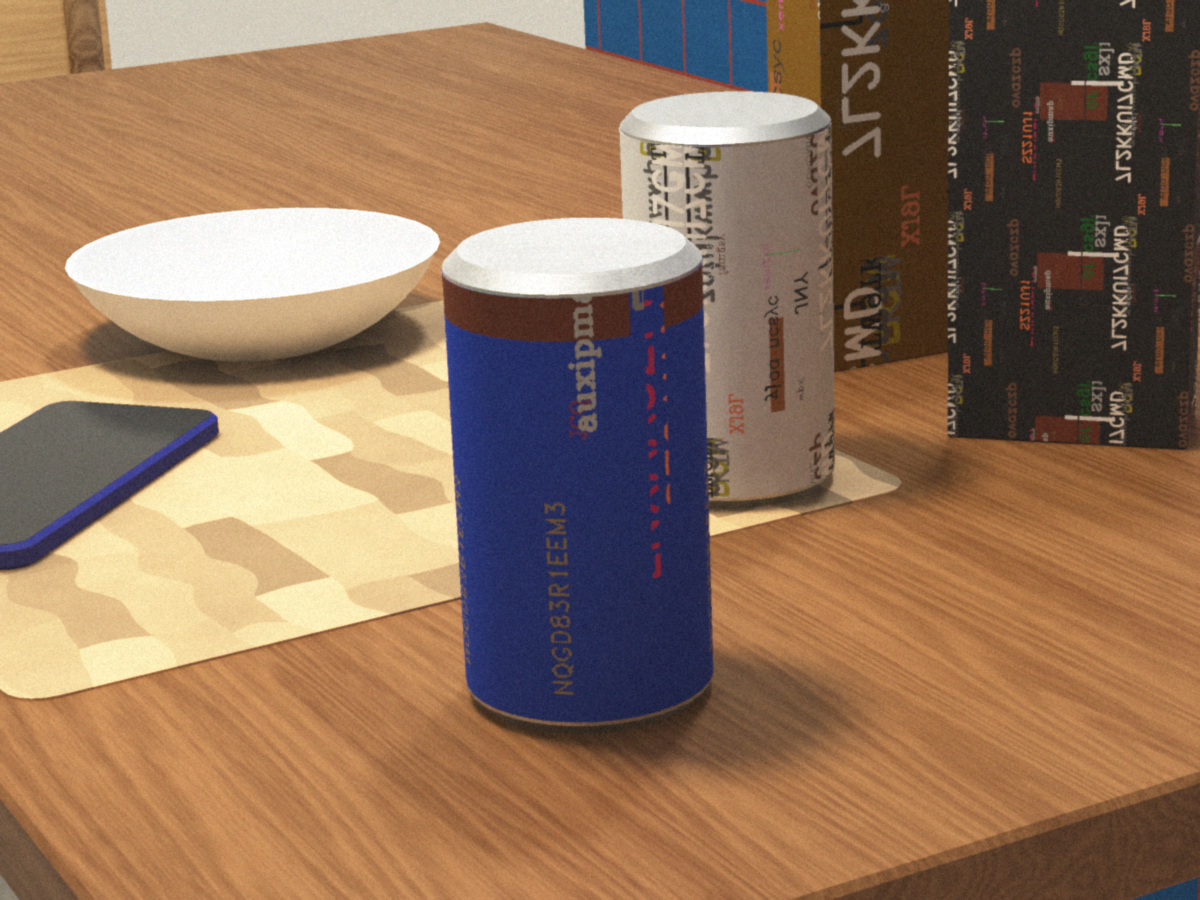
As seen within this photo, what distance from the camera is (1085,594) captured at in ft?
2.454

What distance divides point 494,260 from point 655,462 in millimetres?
64

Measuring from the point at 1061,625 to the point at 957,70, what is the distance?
0.687 ft

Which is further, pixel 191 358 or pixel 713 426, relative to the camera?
pixel 191 358

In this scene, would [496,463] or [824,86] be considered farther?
[824,86]

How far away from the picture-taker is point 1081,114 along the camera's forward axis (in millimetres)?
839

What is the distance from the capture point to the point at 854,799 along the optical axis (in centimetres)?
62.9

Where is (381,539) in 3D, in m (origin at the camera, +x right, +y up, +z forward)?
(-0.068, -0.028, 0.811)

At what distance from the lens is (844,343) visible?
961 millimetres

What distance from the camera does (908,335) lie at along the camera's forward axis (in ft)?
3.189

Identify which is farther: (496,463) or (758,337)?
(758,337)

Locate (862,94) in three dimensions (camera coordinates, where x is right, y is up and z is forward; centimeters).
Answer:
(9.4, 12.7, 93.5)

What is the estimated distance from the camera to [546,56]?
1627 millimetres

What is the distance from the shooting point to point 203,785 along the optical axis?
651 mm

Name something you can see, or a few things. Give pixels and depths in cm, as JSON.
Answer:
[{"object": "phone", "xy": [84, 467], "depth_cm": 86.4}, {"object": "can", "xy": [580, 471], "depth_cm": 64.4}]

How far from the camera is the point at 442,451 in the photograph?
89.1cm

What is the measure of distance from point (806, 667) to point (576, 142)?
708 millimetres

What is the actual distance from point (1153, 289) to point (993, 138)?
0.235 feet
